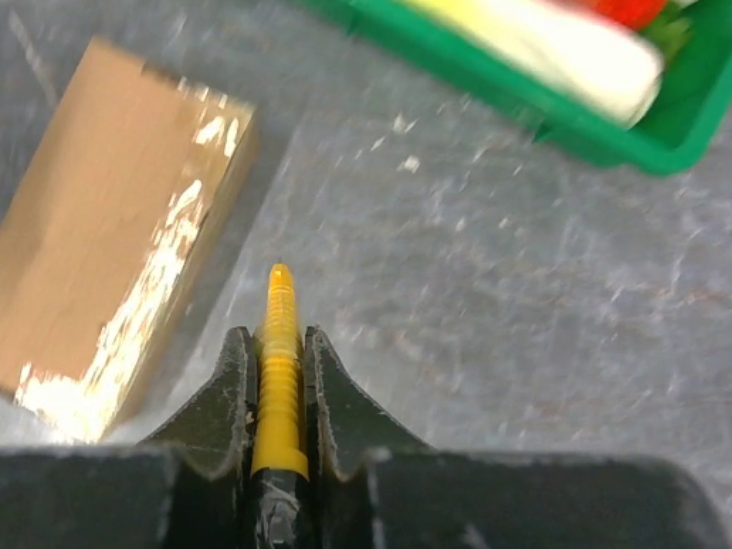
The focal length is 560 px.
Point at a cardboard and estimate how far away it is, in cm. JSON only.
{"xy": [74, 304], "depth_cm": 27.3}
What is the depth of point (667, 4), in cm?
30.2
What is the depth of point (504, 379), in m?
0.32
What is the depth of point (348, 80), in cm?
32.8
